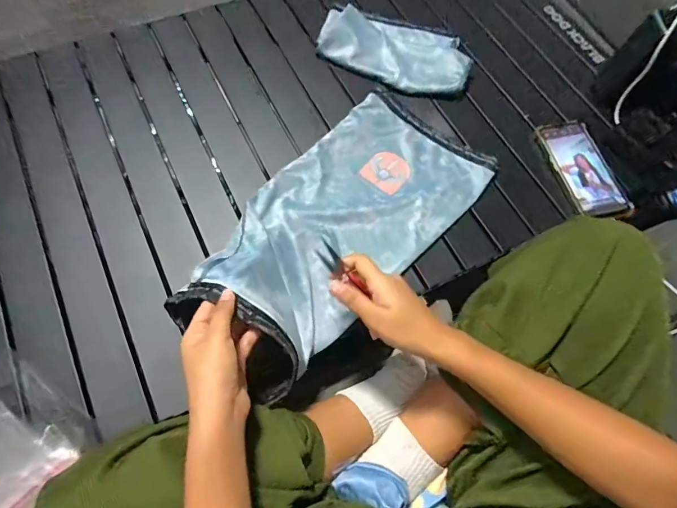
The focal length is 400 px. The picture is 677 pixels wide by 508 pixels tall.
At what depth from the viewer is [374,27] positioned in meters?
0.664

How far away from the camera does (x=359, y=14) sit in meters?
0.652

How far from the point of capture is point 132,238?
0.495m

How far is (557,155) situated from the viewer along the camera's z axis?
23.71 inches

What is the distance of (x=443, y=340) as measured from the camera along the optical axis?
0.381 m

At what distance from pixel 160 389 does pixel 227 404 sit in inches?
6.44

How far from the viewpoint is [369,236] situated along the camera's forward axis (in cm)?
53.2

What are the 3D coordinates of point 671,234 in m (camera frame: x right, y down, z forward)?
(0.529, -0.031, 0.667)

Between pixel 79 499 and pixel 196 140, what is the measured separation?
445 mm

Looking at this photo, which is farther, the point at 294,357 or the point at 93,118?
the point at 93,118

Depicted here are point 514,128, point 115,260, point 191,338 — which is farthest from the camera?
point 514,128

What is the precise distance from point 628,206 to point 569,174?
88 mm

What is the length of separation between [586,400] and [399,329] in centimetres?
16.6

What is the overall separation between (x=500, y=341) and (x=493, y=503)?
16.4cm

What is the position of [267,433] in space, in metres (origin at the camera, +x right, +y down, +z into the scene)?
(-0.068, 0.169, 0.374)

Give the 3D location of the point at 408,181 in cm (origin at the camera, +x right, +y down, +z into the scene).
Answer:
(9.7, -10.2, 56.8)

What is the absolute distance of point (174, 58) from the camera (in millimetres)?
615

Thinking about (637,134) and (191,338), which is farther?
(637,134)

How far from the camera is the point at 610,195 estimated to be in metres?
0.583

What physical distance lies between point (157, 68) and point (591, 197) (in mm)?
671

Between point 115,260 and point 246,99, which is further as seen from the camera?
point 246,99

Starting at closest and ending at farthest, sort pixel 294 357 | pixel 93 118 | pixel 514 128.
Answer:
1. pixel 294 357
2. pixel 93 118
3. pixel 514 128

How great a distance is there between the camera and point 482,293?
0.448m
